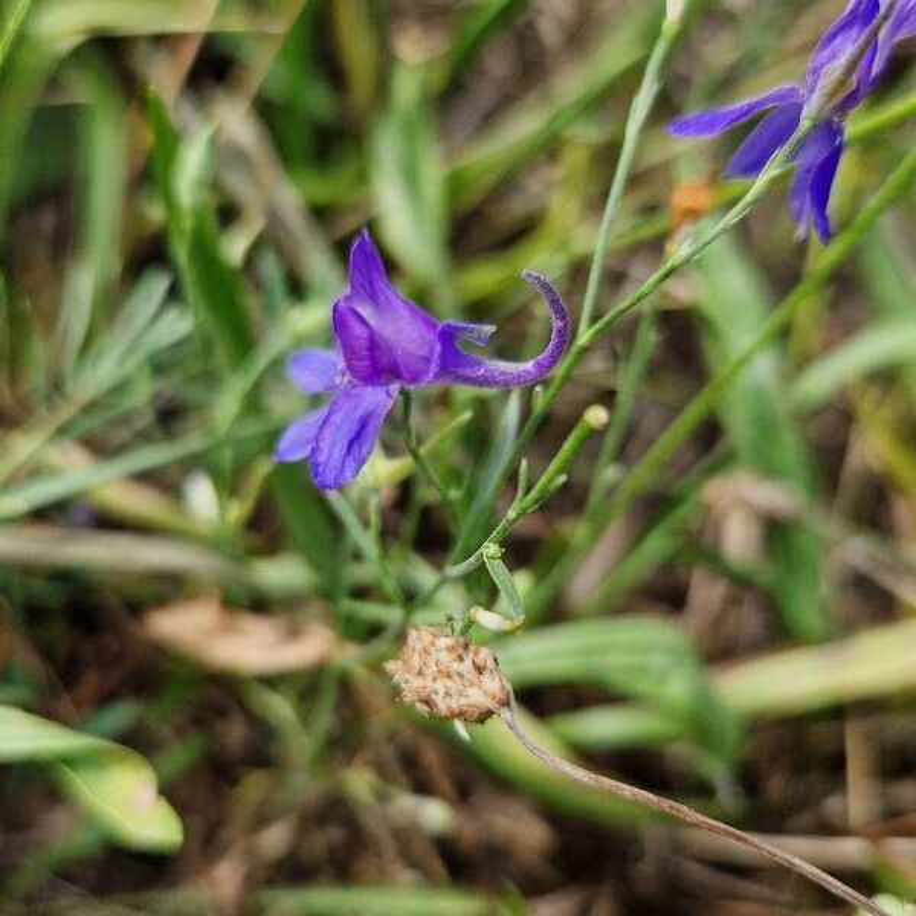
1. Tell me how much more distant the narrow green leaf at <764, 423> is than the green stem at <634, 301>. Answer in centimetres. Just the number.
9.4
2. Are the camera and the brown seed capsule separated by more than 20 cm? Write 1 for yes and 0 for no.
0
3. I need to know which of the spot at <376, 205> and the thin flower stalk at <628, 156> is farther from the camera.
spot at <376, 205>
4. distance from camera to the purple flower at <390, 367> in centimetres? Just the number.
15.2
5. Looking at this photo, what's the depth of the purple petal lobe at <382, 325> in centimetres? Just the number.
15.0
6. Depth reading at the spot at <142, 515> in centimetres? Just the number.
22.7
7. Depth-wise, how much farther is the spot at <692, 719> than the spot at <434, 354> in centimetres? Just the number.
6.3
